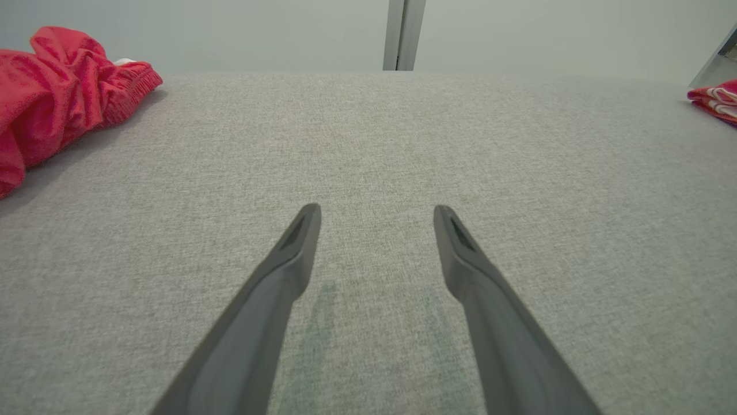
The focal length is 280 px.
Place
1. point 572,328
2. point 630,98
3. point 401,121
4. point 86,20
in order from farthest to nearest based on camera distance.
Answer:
1. point 86,20
2. point 630,98
3. point 401,121
4. point 572,328

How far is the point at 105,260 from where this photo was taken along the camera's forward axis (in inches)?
5.25

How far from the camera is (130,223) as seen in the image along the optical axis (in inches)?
5.89

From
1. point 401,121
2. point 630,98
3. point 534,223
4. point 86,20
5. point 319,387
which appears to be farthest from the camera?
point 86,20

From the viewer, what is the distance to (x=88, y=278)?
0.13 metres

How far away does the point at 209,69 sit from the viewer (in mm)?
585

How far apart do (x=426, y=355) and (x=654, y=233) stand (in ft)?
0.57

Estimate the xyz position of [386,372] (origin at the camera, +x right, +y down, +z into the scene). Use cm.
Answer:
(0.7, 7.0, 11.2)

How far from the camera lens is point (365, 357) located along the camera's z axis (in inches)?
4.50

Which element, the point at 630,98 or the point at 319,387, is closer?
the point at 319,387

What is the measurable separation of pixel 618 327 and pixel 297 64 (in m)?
0.66

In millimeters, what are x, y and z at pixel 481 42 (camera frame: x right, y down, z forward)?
(267, -367, 656)

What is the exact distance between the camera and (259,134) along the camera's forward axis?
0.703 feet

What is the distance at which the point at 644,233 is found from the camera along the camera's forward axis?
171mm

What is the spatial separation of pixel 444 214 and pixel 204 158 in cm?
17.0

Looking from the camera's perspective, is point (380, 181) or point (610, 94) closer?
point (380, 181)

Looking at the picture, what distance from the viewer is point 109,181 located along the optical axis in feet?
0.56

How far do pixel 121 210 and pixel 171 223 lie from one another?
0.113 feet

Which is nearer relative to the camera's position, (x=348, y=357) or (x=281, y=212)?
(x=348, y=357)

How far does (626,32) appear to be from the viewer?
704 millimetres

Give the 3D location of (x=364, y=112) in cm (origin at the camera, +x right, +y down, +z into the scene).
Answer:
(-0.4, -7.6, 24.9)

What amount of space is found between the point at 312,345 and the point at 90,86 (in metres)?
0.23

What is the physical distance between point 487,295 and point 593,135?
10.57 inches
